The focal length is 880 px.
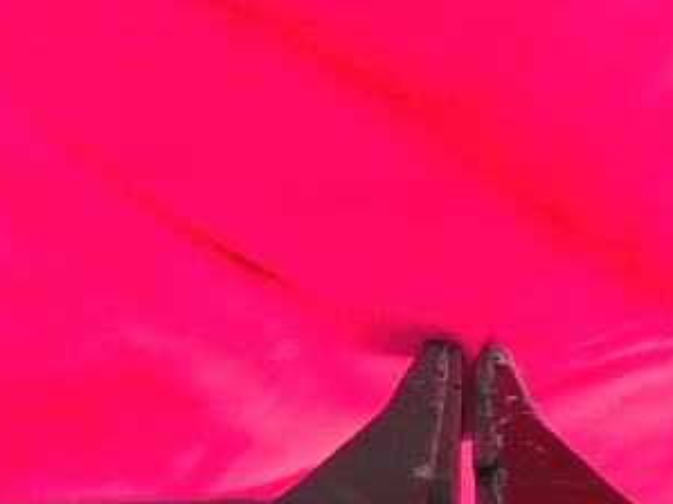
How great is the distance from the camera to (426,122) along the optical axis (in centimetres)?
21.5

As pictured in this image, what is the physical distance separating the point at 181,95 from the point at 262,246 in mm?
40

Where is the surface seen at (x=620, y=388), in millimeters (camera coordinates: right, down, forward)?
(74, 36, 222)

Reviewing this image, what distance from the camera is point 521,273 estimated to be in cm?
21.9

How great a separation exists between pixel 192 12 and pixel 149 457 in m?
0.11

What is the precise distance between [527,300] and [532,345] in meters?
0.01

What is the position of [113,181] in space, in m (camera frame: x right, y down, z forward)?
(-0.051, -0.017, 0.216)

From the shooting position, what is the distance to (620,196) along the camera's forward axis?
216mm

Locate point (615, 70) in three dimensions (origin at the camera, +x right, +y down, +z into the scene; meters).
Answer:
(0.069, -0.045, 0.211)

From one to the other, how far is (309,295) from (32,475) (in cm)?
7.9

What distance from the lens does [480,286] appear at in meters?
0.22

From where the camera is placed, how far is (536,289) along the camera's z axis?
0.22m

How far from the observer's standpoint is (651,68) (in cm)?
21.1

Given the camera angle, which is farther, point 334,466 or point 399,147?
point 399,147

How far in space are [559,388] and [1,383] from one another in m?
0.14

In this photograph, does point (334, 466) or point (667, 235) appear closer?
point (334, 466)

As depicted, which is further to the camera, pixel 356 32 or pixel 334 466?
pixel 356 32

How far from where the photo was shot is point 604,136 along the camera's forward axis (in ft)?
0.70

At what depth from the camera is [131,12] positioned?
0.21m

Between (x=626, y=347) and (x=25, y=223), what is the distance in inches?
5.87

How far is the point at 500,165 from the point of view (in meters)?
0.22
